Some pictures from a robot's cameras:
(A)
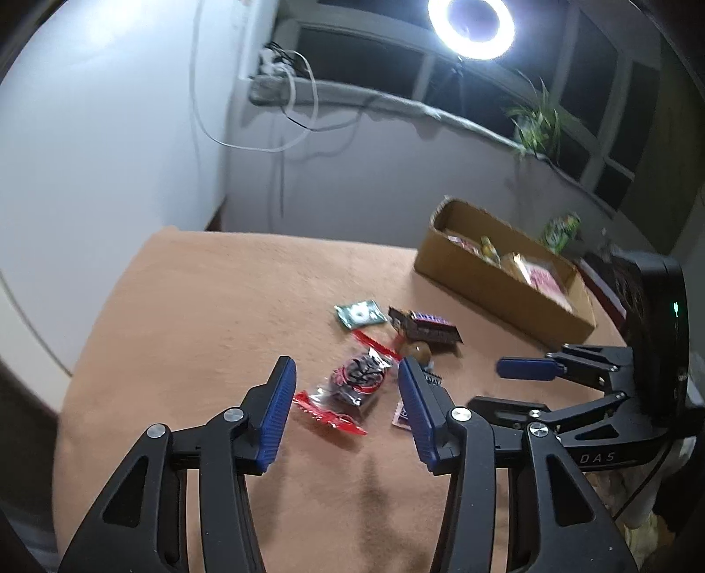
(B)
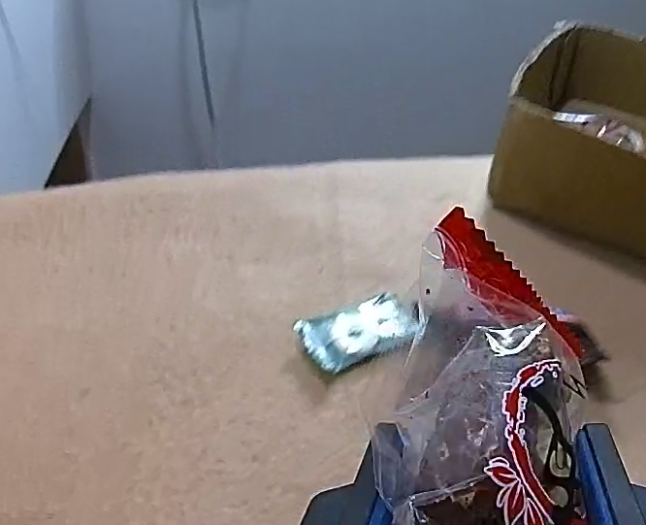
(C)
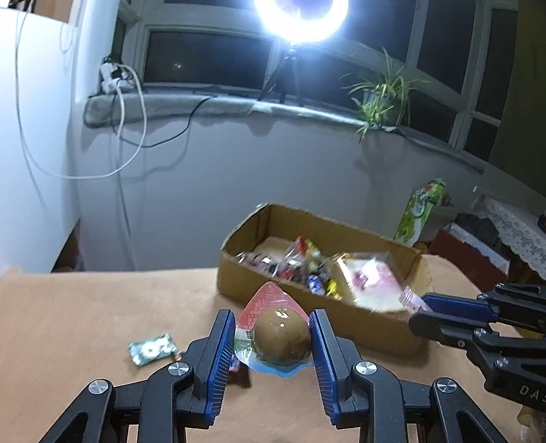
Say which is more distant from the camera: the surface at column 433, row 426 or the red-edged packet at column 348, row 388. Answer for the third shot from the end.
The red-edged packet at column 348, row 388.
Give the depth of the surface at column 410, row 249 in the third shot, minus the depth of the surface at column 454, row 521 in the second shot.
11.7 inches.
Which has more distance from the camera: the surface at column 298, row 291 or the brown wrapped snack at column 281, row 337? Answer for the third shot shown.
The surface at column 298, row 291.
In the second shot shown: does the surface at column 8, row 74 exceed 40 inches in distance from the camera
Nope.
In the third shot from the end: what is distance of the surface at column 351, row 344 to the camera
About 9.0 inches.
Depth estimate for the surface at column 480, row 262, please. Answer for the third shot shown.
About 27.9 inches.
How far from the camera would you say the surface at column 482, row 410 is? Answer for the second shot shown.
About 3.6 inches.
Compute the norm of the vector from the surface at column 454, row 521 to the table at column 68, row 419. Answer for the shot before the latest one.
About 6.7 inches.
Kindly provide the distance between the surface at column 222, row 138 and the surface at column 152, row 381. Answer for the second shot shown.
About 22.5 inches.
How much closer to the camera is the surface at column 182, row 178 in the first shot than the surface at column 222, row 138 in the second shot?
15.7 inches.
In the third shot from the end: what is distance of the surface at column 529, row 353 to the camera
About 10.3 inches.
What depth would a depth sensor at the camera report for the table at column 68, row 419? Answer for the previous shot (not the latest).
About 8.1 inches.
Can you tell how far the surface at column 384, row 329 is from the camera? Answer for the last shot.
About 10.0 inches.
